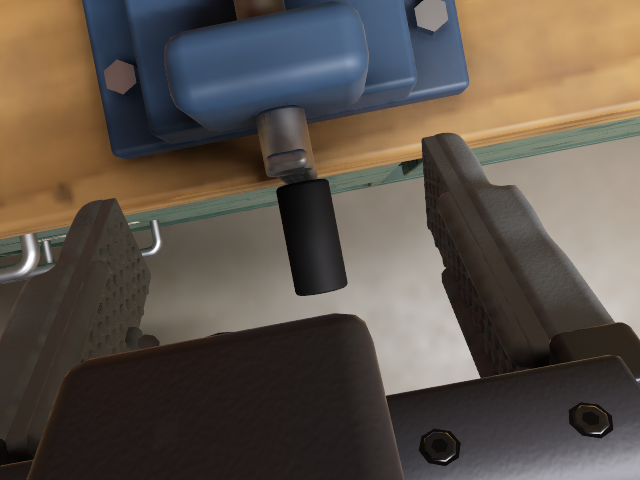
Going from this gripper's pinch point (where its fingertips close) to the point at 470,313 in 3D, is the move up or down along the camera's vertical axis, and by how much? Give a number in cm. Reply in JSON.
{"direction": "down", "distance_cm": 2.5}

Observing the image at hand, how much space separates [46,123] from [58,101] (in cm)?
1.1

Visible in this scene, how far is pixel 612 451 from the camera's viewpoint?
63mm

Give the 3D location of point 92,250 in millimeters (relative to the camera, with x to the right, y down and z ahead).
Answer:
(-53, 2, 131)

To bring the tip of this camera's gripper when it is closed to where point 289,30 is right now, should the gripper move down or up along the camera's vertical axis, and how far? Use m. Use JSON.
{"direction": "up", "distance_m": 0.050}

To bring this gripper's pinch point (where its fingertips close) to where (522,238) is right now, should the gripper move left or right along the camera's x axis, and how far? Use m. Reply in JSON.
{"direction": "right", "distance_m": 0.050}

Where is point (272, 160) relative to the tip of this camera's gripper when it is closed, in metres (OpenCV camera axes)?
(-0.003, -0.016, 0.016)

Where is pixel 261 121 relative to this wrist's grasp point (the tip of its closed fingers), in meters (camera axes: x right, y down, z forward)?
(-0.007, -0.029, 0.021)

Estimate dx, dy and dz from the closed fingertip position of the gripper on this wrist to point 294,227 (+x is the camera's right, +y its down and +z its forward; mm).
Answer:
(1, 3, 67)

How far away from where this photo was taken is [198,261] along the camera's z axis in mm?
1136

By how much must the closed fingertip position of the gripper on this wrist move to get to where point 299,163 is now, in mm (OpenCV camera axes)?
(5, -15, 17)

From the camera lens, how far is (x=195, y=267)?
3.729 feet

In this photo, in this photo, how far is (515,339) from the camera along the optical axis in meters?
0.09

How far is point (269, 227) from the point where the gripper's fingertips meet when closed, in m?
0.98

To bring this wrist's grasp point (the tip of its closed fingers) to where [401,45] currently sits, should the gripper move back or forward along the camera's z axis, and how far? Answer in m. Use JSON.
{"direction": "forward", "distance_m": 0.046}

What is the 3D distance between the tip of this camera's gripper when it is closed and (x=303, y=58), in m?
0.04

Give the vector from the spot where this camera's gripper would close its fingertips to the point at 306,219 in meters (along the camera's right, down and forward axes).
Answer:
(0.006, 0.000, 0.065)

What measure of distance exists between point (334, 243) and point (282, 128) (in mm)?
65

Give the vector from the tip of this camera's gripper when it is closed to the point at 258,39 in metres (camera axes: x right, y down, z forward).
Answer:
(-0.006, -0.048, 0.002)
